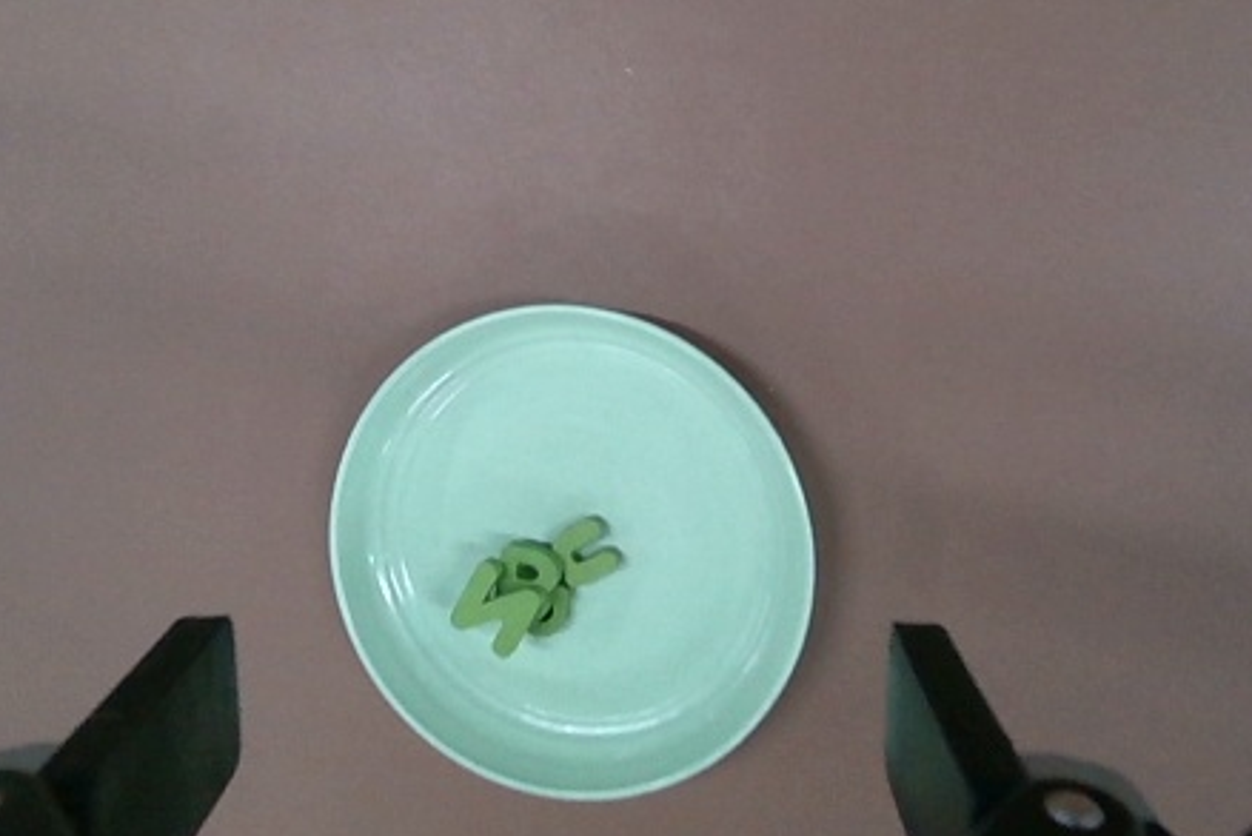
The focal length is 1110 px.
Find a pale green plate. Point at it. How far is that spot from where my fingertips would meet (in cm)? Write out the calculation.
Where the fingertips would meet: at (561, 684), depth ≈ 16.4 cm
Pale green plate: at (537, 418), depth ≈ 46.1 cm
Forward = object depth - fingertip depth = 46.1 - 16.4 = 29.7 cm
Right of the fingertips ≈ -2.8 cm
Down from the fingertips ≈ 0.1 cm
Straight-line distance = √(forward² + right² + down²) = √(29.7² + (-2.8)² + 0.1²) = 29.8 cm
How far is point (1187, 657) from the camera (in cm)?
42.0
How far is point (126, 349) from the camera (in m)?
0.50
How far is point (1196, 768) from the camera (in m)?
0.42
